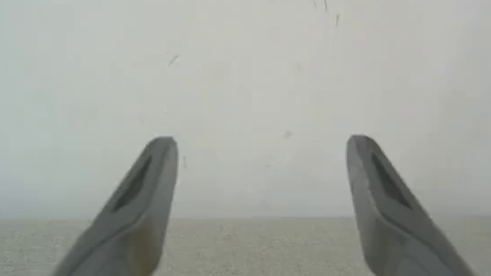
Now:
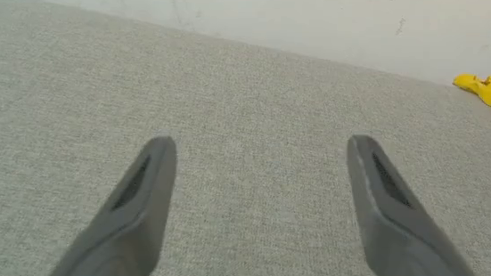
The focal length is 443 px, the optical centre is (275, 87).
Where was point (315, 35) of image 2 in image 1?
[99, 186]
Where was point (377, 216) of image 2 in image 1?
on the gripper
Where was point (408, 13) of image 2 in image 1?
[189, 151]
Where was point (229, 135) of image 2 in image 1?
out of view
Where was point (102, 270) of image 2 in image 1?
on the gripper
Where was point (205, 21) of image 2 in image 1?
out of view
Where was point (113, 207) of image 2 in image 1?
on the gripper
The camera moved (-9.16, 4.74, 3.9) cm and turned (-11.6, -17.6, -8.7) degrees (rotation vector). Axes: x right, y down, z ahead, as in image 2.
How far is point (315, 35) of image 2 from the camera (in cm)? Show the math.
In image 1: (99, 186)
Lens distortion: small
With the camera's turn undone = (99, 186) rotated by (11.6, 17.6, 8.7) degrees = (240, 75)
Shift in x = 240 - 315 = -75 px
Pixels from centre = 240 - 275 = -35 px
Depth = (focal length · move right - pixels from centre · move ahead) / shift = (443 · (-9.16) - (-35) · 3.9) / (-75) = (-4057.88 - (-136.5)) / (-75) = -3921.38 / (-75) = 52.3 cm
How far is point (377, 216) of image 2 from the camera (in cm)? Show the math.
In image 1: it moves with the camera, so can't triangulate
Estimated depth ≈ 7.9 cm
